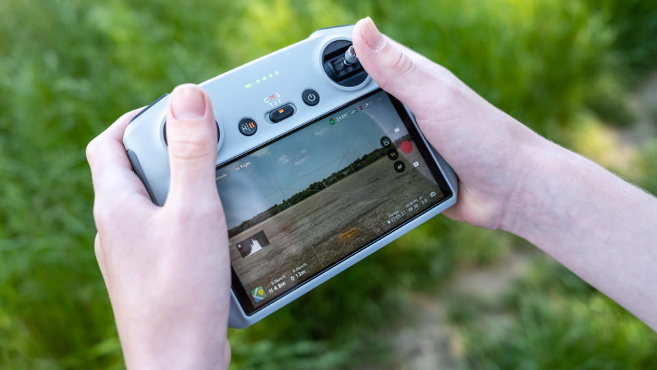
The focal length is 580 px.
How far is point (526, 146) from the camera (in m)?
0.34
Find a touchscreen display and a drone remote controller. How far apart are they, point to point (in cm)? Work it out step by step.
Touchscreen display: pixel (322, 194), depth ~ 31.0 cm
Drone remote controller: pixel (304, 168), depth ~ 30.8 cm
Difference in the image plane ~ 1.7 cm
Depth difference = 31.0 - 30.8 = 0.2 cm
Straight-line distance = sqrt(difference in the image plane**2 + depth difference**2) = sqrt(1.7**2 + 0.2**2) = 1.7 cm
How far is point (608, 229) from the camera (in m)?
0.32
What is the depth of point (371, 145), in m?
0.32
